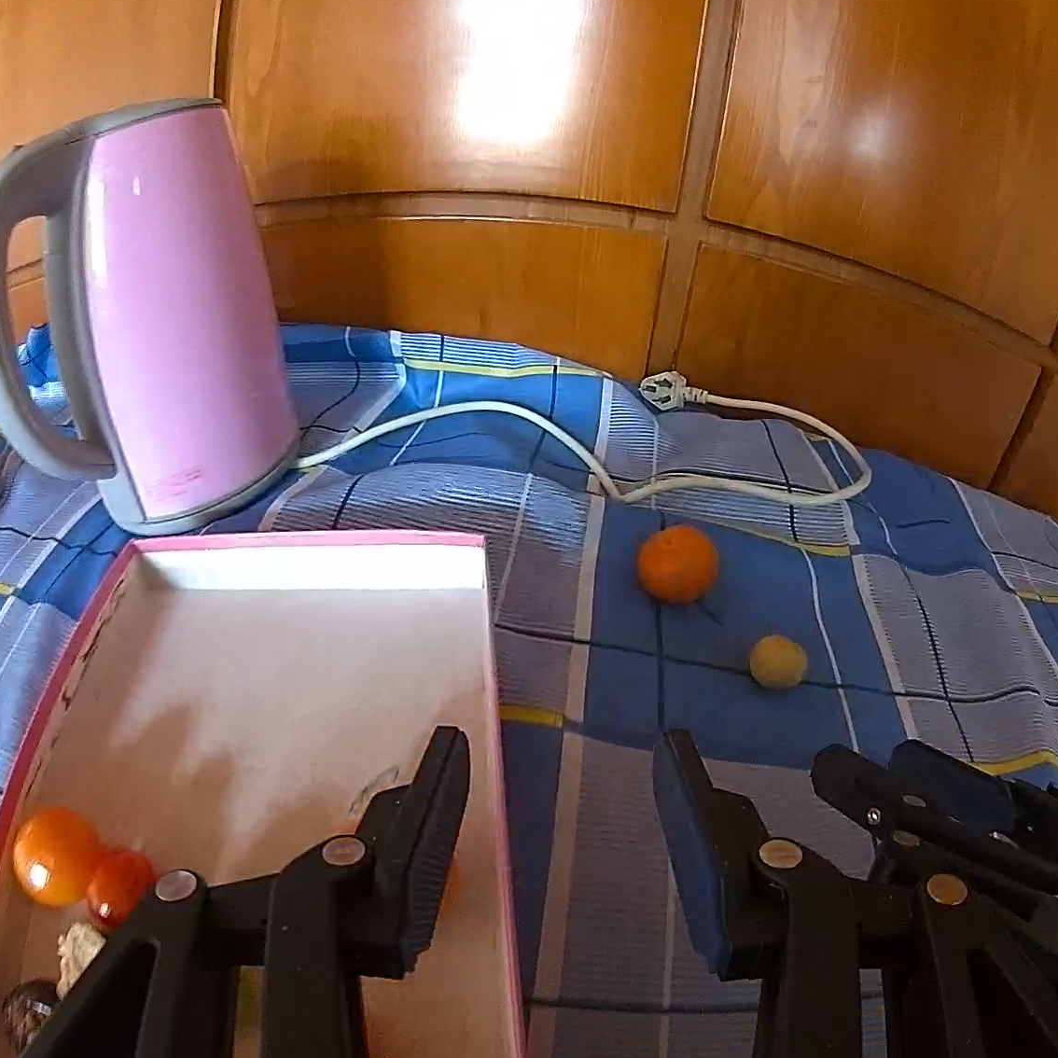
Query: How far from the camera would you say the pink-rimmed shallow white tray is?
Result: 20.7 centimeters.
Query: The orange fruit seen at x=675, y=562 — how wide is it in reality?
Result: 4.0 centimeters.
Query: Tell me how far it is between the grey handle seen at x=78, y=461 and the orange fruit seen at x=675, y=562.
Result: 31.3 centimeters.
